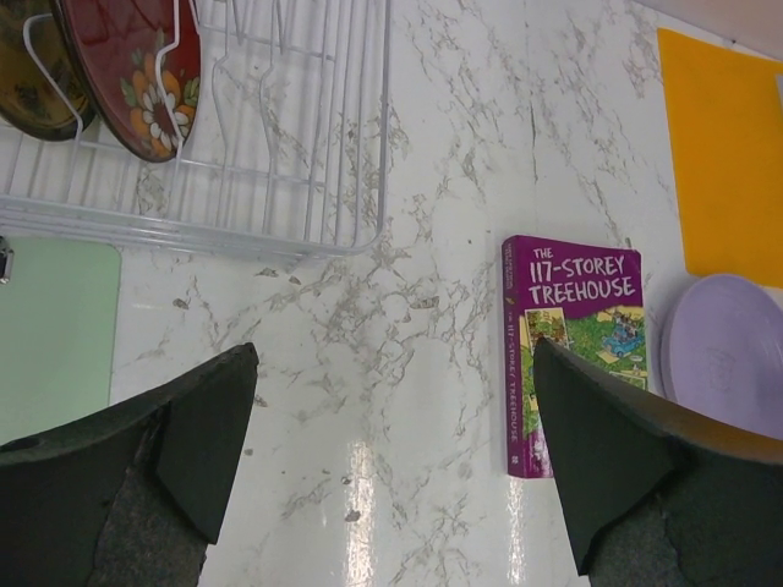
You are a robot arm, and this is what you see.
[request] Which lateral direction should the dark red plate at (115, 37) be displaced in so that it is horizontally centred in the frame, the camera remaining stationary?
[reply] Right.
[request] Left or right: which way does the rack at (275, 177) travel to reach the dark red plate at (115, 37) in this shot?
[reply] Left.
[request] Moving 0.08 m along the pointing direction, do the gripper's fingertips overshoot the dark red plate at (115, 37)? True or false?
[reply] False.
[request] Starting from the rack at (275, 177), which way in the image do you go to reach the dark red plate at (115, 37): up or down?
[reply] Up.
